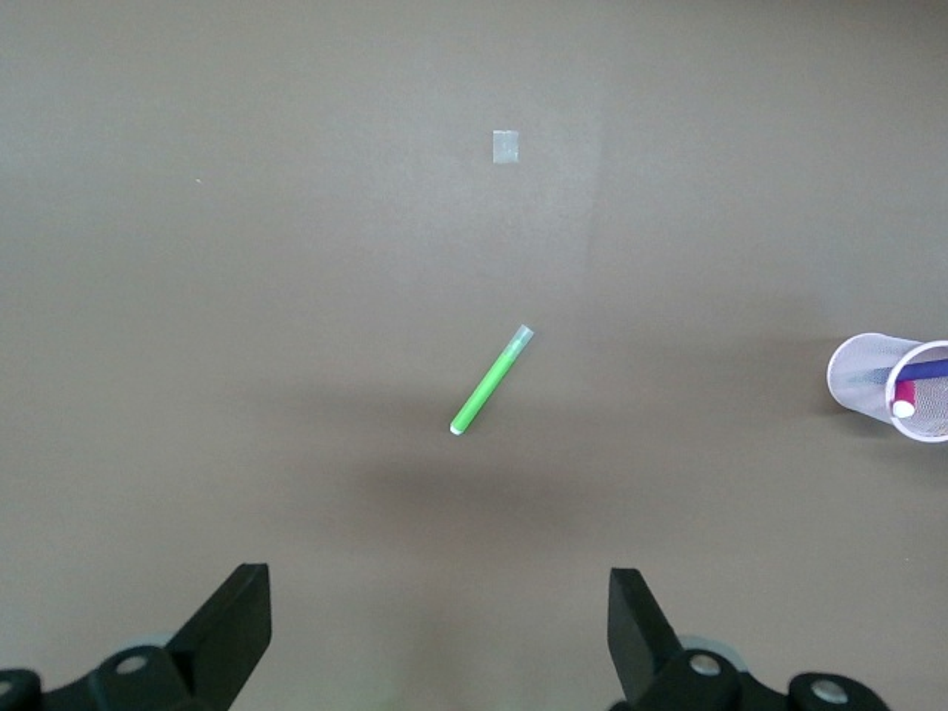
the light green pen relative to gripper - right by 2 centimeters, up by 0 centimeters, forward by 42 centimeters
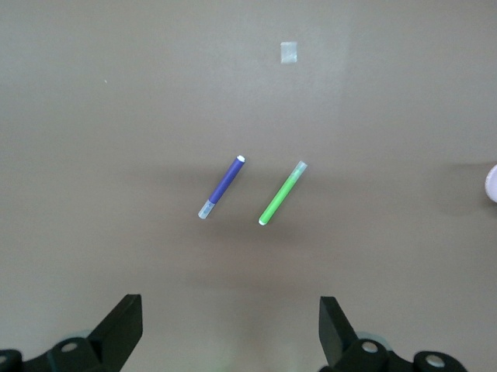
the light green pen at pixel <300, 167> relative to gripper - right by 9 centimeters, up by 7 centimeters, forward by 35 centimeters
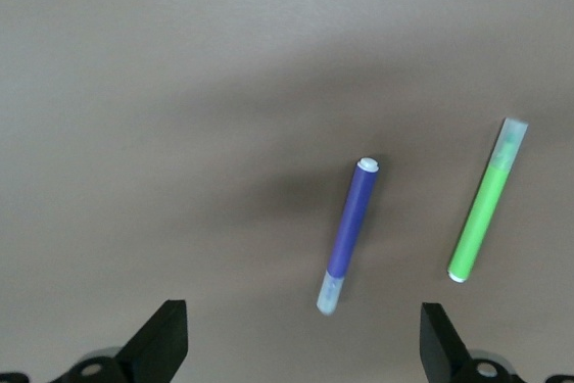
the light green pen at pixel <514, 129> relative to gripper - right by 14 centimeters, up by 7 centimeters, forward by 12 centimeters
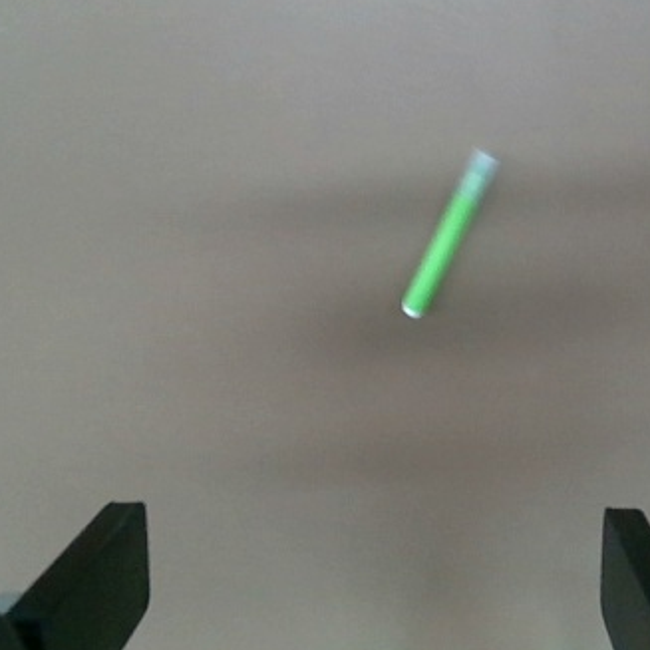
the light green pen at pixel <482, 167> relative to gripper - right by 5 centimeters, up by 7 centimeters, forward by 39 centimeters
